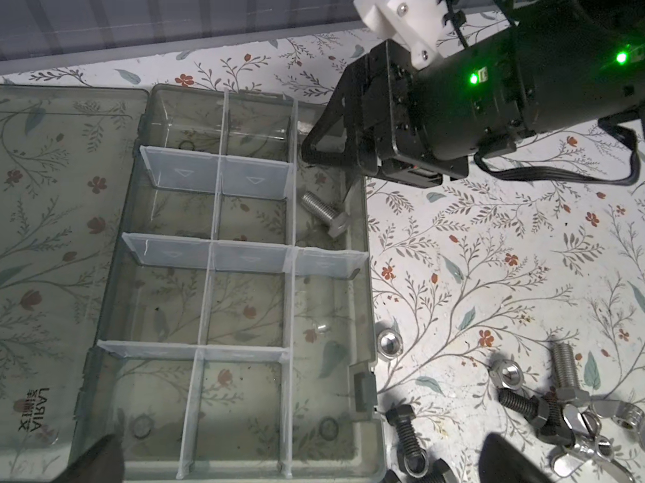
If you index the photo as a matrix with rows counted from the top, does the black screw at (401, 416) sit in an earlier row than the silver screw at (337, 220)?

No.

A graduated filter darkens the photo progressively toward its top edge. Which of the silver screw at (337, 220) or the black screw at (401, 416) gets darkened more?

The silver screw.

